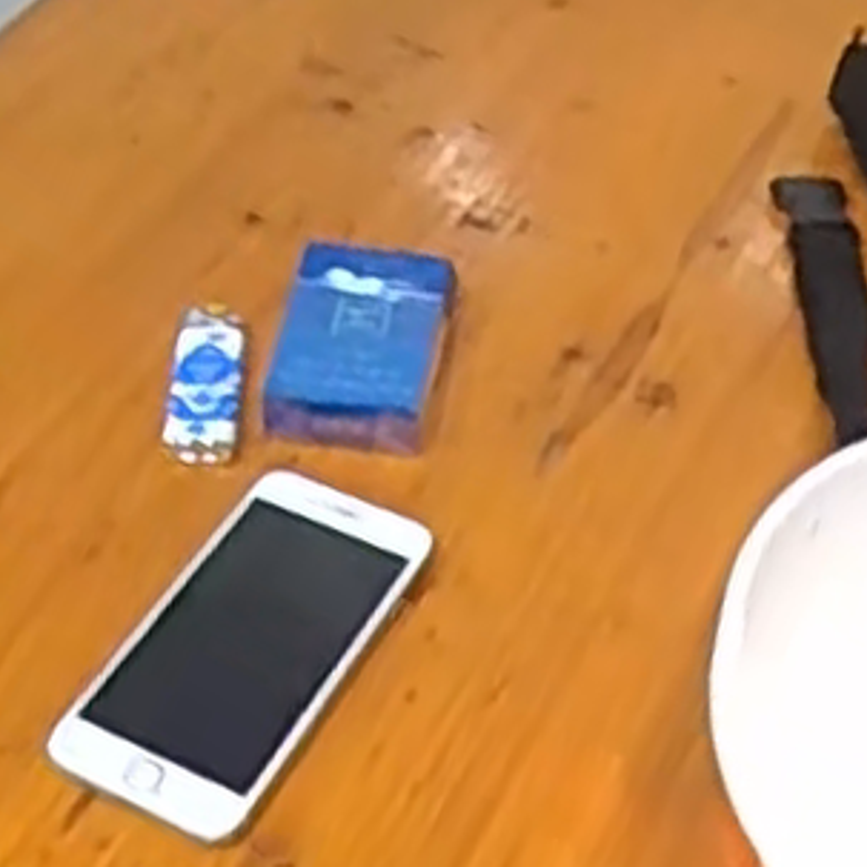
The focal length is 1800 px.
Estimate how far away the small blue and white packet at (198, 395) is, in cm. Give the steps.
Opposite edges: (212, 309), (196, 464)
True size across the view ~ 5.5 cm
Apparent size = sqrt((212 - 196)**2 + (464 - 309)**2) = 156 px
Depth = focal length * true size / apparent size = 1800 * 5.5 / 156 = 63.5 cm
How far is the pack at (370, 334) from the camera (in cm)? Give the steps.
Opposite edges: (376, 246), (334, 445)
True size across the view ~ 7.3 cm
Apparent size = sqrt((376 - 334)**2 + (445 - 246)**2) = 203 px
Depth = focal length * true size / apparent size = 1800 * 7.3 / 203 = 64.7 cm
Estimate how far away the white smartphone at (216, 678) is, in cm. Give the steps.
Opposite edges: (348, 495), (128, 806)
True size across the view ~ 11.8 cm
Apparent size = sqrt((348 - 128)**2 + (806 - 495)**2) = 381 px
Depth = focal length * true size / apparent size = 1800 * 11.8 / 381 = 55.7 cm
